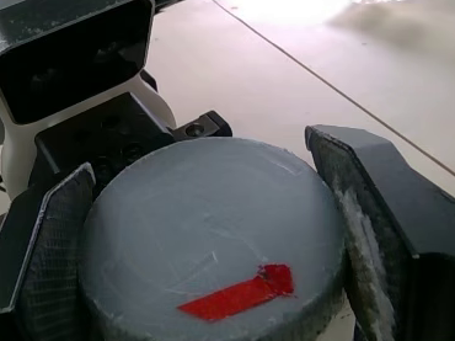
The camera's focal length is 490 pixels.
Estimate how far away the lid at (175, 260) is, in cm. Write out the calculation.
Real span ≈ 4.4 cm
Edge pixels: (82, 263), (345, 255)
Span in the image = √((345 − 82)² + (263 − 255)²) = 263 px
Depth = focal length × real span / span in the image = 490 × 4.4 / 263 = 8.2 cm
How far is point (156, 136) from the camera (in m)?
0.14
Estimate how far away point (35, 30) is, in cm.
10.3
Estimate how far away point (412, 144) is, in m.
0.35
